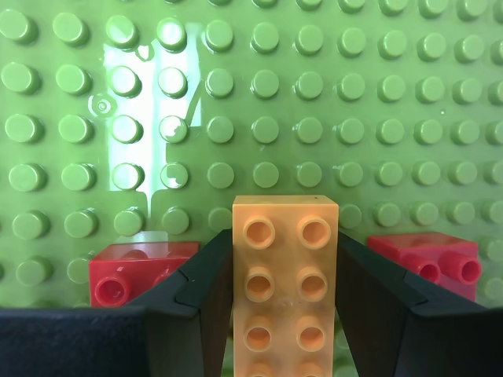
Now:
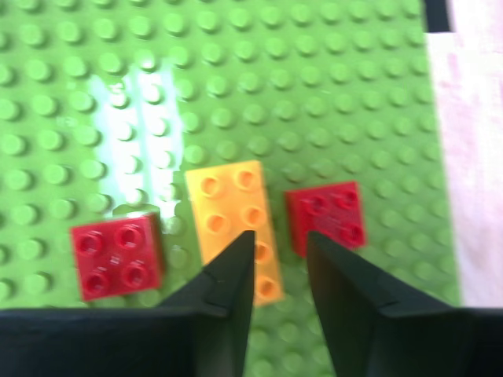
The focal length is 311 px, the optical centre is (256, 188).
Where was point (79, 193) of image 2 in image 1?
[104, 205]
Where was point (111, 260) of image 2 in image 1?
hidden
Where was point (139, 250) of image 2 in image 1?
hidden
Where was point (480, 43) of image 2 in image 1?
out of view
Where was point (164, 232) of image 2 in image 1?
hidden
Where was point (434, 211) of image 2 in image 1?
out of view
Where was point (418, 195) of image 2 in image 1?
out of view
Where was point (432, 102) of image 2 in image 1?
out of view
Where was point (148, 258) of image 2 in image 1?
hidden
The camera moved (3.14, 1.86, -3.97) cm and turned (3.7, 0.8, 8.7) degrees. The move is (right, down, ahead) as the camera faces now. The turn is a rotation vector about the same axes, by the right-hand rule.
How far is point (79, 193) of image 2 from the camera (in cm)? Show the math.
In image 1: (104, 205)
Lens distortion: small
With the camera's turn undone = (104, 205) rotated by (-3.7, -0.8, -8.7) degrees = (103, 249)
Parallax in y = 249 - 193 = 56 px
Pixels from centre = 249 - 188 = 61 px
Depth = (focal length * move down - pixels from centre * move ahead) / parallax = (311 * 1.86 - 61 * (-3.97)) / 56 = (578.46 - (-242.17)) / 56 = 820.63 / 56 = 14.7 cm
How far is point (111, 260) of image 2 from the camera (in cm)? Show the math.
In image 1: hidden, so can't triangulate
Depth by eye ~ 13.3 cm
